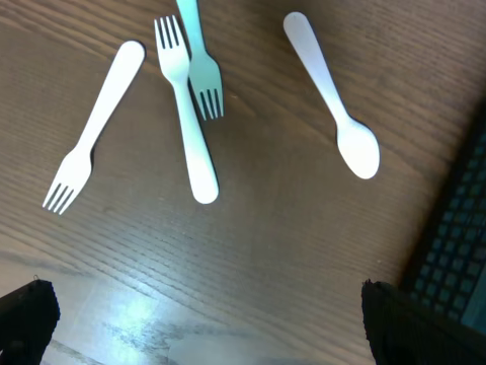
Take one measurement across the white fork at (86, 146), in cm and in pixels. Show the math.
Actual size ≈ 16.4 cm
Edge pixels: (54, 211), (139, 43)
Size in pixels = √((139 − 54)² + (211 − 43)²) = 188 px
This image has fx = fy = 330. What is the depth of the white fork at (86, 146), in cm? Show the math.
Distance from the camera = focal length × actual size ÷ size in pixels = 330 × 16.4 ÷ 188 = 28.8 cm
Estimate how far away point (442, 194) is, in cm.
29.0
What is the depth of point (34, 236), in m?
0.285
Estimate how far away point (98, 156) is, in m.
0.287
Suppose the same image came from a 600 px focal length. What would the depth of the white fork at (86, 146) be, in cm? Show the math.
Distance from the camera = focal length × actual size ÷ size in pixels = 600 × 16.4 ÷ 188 = 52.3 cm
